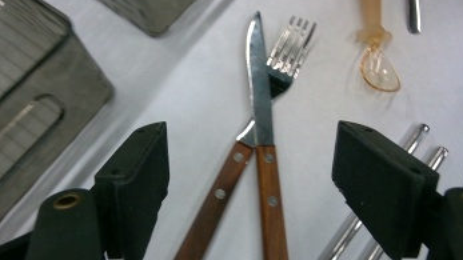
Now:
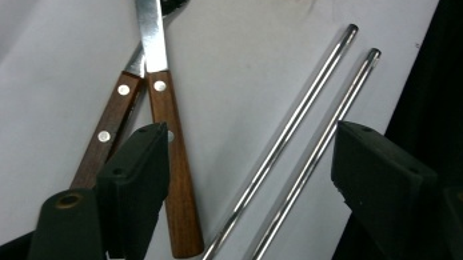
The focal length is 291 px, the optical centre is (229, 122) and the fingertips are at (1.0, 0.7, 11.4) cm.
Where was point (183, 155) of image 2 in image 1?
[282, 219]
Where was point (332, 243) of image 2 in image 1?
out of view
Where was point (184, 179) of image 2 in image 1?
[282, 239]
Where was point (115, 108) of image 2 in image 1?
[229, 171]
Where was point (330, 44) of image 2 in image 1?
[403, 137]
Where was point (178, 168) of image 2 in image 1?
[278, 229]
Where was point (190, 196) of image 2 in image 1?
[285, 255]
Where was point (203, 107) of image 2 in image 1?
[297, 178]
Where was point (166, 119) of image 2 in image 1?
[271, 187]
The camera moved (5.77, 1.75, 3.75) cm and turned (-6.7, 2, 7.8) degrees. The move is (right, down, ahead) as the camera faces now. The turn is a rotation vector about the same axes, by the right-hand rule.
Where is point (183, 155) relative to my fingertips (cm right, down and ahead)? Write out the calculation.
Match in image 1: (282, 219)
Lens distortion: small
Corrected for the turn = (282, 219) rotated by (6.7, -2, -7.8) degrees = (280, 175)
Shift in x = 280 - 183 = 97 px
Pixels from centre = 280 - 229 = 51 px
Depth = (focal length × move right - pixels from centre × move ahead) / shift = (291 × 5.77 - 51 × 3.75) / 97 = (1679.07 - 191.25) / 97 = 1487.82 / 97 = 15.3 cm
Right of the camera = (x - centre x) × depth / focal length = (183 - 229) × 15.3 / 291 = -2.4 cm
Down from the camera = (y - centre y) × depth / focal length = (155 - 122) × 15.3 / 291 = 1.7 cm
Offset = (right, down, depth) - fingertips = (-2.4, 1.7, 15.3) - (1.0, 0.7, 11.4) = (-3.4, 1.0, 3.9) cm
Would closing now pinch that exact spot? no
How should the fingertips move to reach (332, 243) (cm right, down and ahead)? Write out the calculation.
Match in image 1: out of view, so can't triangulate
Depth ≈ 15.5 cm
Right of the camera = (x - centre x) × depth / focal length = (332 - 229) × 15.5 / 291 = 5.5 cm
Down from the camera = (y - centre y) × depth / focal length = (243 - 122) × 15.5 / 291 = 6.4 cm
Offset = (right, down, depth) - fingertips = (5.5, 6.4, 15.5) - (1.0, 0.7, 11.4) = (4.5, 5.7, 4.1) cm
Would closing now pinch that exact spot? no
